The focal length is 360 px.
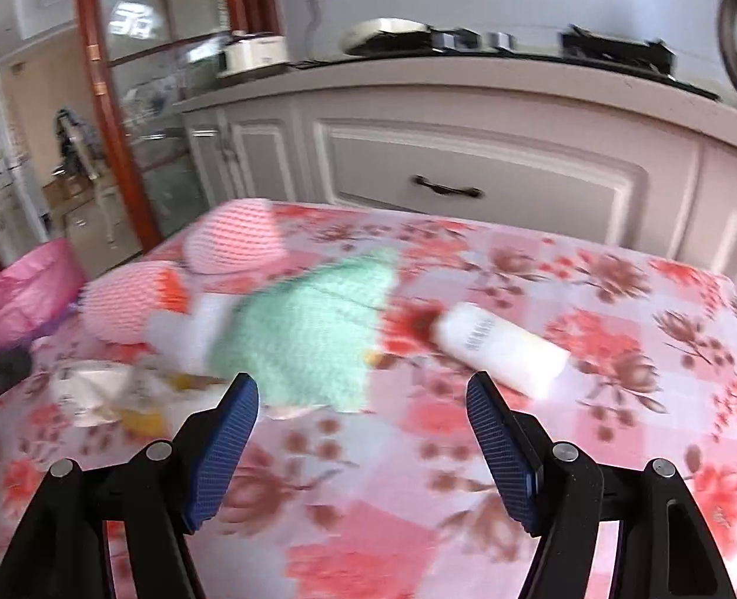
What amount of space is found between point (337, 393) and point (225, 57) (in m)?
1.345

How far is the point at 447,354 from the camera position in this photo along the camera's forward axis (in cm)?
27.2

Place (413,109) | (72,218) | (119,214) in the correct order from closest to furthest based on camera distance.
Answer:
(413,109)
(119,214)
(72,218)

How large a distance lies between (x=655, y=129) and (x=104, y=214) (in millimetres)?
2971

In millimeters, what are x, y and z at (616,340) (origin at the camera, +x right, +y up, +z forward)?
(208, -36, 252)

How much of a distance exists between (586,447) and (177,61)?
1746mm

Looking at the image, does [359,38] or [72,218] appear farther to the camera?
[72,218]

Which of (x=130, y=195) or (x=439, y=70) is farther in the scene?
(x=130, y=195)

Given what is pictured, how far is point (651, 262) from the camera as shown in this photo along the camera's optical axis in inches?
12.90

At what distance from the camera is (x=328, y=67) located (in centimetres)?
53.9

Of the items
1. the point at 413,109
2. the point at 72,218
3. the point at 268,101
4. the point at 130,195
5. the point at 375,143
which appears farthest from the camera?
the point at 72,218

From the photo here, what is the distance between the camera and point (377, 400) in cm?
24.6

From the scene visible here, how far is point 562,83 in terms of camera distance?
1.035 ft

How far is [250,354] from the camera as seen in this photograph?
216 mm

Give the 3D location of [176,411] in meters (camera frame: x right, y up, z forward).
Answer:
(-0.116, -0.069, 0.190)

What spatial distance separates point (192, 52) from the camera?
1.169 meters

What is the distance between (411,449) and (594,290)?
238 mm

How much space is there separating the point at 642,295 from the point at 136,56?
1706 millimetres

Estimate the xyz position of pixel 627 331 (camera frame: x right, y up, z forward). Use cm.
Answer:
(22.6, -2.9, 25.8)

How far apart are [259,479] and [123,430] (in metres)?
0.137

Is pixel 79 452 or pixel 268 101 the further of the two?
pixel 268 101

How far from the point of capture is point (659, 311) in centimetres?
26.8

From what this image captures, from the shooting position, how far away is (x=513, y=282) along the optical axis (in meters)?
0.331
